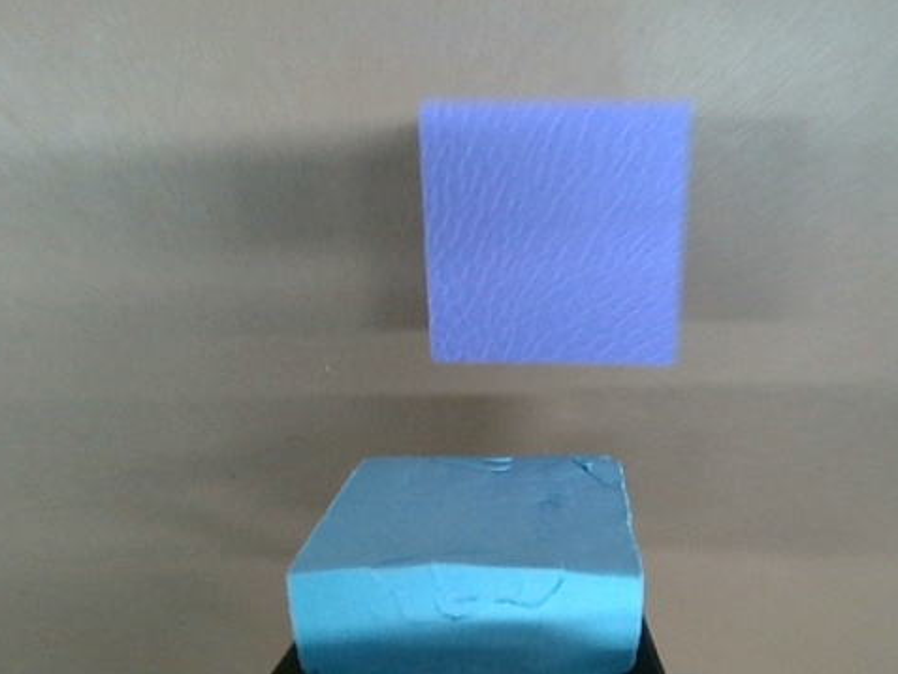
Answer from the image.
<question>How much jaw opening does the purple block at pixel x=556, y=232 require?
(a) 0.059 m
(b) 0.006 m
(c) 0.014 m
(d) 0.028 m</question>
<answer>(a) 0.059 m</answer>
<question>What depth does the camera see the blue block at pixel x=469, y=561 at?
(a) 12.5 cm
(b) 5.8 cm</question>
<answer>(a) 12.5 cm</answer>
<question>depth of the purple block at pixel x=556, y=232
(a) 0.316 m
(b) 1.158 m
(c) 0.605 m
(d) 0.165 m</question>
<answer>(d) 0.165 m</answer>
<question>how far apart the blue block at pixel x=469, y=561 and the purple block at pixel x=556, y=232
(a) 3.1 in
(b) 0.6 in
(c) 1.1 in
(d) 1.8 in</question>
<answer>(a) 3.1 in</answer>
